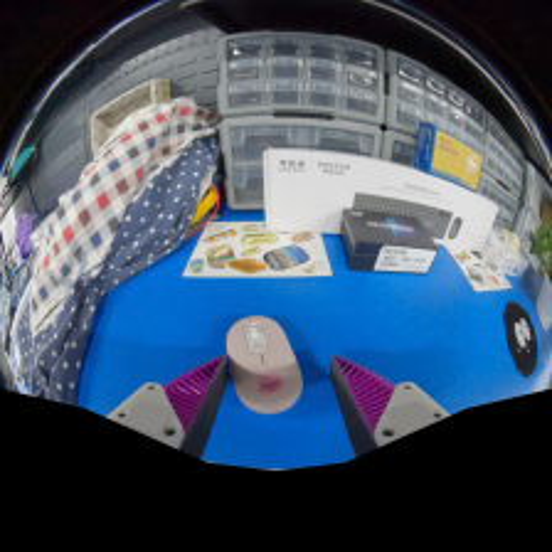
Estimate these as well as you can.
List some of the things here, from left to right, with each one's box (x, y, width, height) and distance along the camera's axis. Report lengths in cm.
1. sticker sheet: [182, 222, 151, 56]; 33.6 cm
2. clear plastic drawer organizer: [219, 116, 163, 93]; 32.0 cm
3. white keyboard box: [264, 148, 234, 103]; 31.5 cm
4. black box: [340, 209, 96, 65]; 26.7 cm
5. clear plastic drawer organizer: [382, 131, 34, 37]; 29.4 cm

